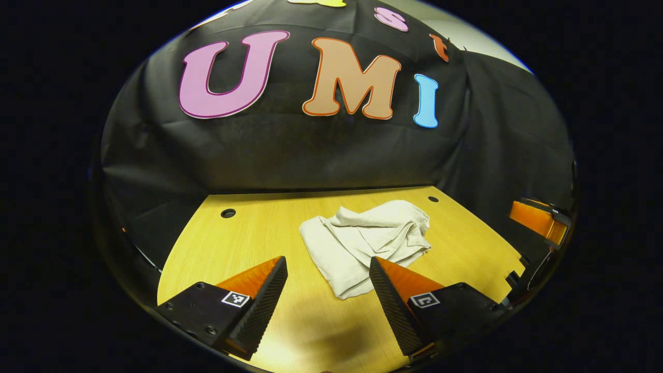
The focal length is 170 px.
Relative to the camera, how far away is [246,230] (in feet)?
1.316

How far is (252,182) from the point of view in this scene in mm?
485

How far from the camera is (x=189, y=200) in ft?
1.402

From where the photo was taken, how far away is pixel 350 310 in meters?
0.223

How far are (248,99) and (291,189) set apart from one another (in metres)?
0.373

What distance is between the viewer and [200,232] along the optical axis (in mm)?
353

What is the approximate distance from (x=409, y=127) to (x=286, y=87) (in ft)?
1.440

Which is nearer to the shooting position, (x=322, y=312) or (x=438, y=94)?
(x=322, y=312)

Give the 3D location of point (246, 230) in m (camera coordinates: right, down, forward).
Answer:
(-0.231, 0.128, 0.399)

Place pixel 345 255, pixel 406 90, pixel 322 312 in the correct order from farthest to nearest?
pixel 406 90 > pixel 345 255 > pixel 322 312

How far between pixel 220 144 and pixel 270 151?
149 millimetres

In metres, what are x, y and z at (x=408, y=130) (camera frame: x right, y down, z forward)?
(0.282, -0.242, 0.520)

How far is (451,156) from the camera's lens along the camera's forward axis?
0.662m

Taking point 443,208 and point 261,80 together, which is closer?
point 261,80

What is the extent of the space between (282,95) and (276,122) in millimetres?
84

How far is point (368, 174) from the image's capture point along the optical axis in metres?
0.581

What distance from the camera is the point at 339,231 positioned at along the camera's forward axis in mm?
383

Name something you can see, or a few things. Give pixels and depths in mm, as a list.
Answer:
- trousers [362, 241]: 336 mm
